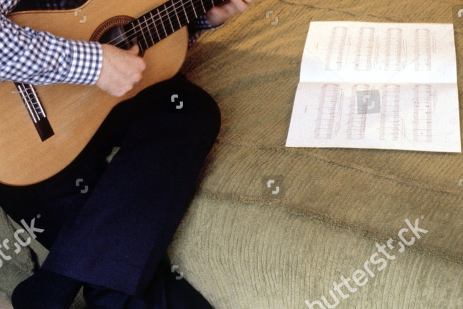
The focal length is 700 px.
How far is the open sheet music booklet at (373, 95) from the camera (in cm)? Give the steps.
Edges: (296, 89), (457, 88)
Actual span ≈ 33.3 cm
Apparent span = √((457 - 296)² + (89 - 88)²) = 161 px
Depth = focal length · actual span / apparent span = 700 · 33.3 / 161 = 144.8 cm
